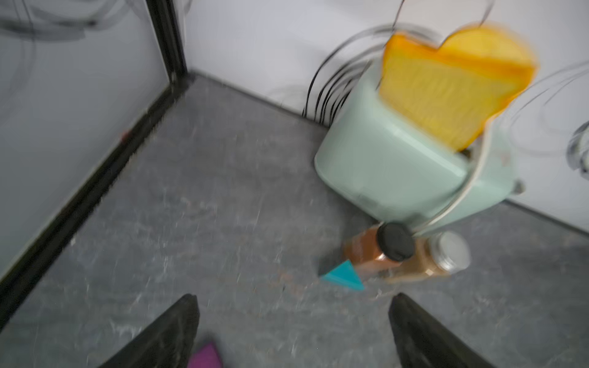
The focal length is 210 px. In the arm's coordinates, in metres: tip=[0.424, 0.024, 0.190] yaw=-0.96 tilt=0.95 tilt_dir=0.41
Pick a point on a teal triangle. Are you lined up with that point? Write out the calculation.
Teal triangle: at (342, 275)
Where the gripper would land if lowered vertically: (252, 297)
Error right in the image ≈ 0.116 m
Error up in the image ≈ 0.024 m
Image right, in the arm's axes = (cos(yaw), sin(yaw)) = (cos(-0.96), sin(-0.96)) = (0.574, -0.819)
Image up, in the arm's axes = (-sin(yaw), cos(yaw)) = (0.819, 0.574)
Move = error right × image right + error up × image up = 0.116 × (0.574, -0.819) + 0.024 × (0.819, 0.574) = (0.086, -0.081) m
New position = tip + move = (0.424, 0.024) + (0.086, -0.081) = (0.510, -0.057) m
Length of the move = √(0.086² + (-0.081)²) = 0.118 m
Lined up (within 0.02 m)? 0.118 ≥ 0.02, so no
